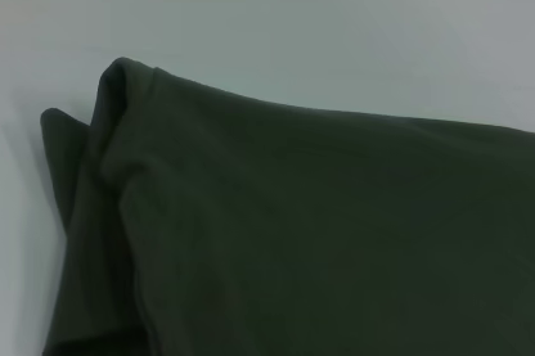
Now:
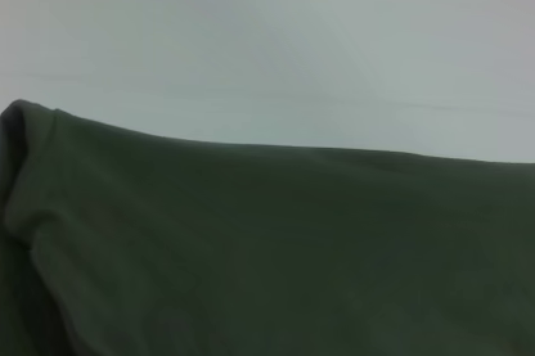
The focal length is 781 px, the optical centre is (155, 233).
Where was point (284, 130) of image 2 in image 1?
[382, 108]
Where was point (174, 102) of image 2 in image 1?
[269, 78]
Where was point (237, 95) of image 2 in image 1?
[333, 72]
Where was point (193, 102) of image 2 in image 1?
[289, 78]
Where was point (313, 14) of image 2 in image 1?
out of view
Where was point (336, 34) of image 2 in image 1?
[432, 11]
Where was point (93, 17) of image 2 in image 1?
out of view
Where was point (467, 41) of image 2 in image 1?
out of view
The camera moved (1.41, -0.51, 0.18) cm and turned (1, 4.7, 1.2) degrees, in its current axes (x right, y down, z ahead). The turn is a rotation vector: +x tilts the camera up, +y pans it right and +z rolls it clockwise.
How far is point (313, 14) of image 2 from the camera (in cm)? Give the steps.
Same point in image 1: out of view, so can't triangulate
Estimated depth ≈ 59.5 cm
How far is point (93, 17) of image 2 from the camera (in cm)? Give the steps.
Same point in image 1: out of view, so can't triangulate
Estimated depth ≈ 46.1 cm
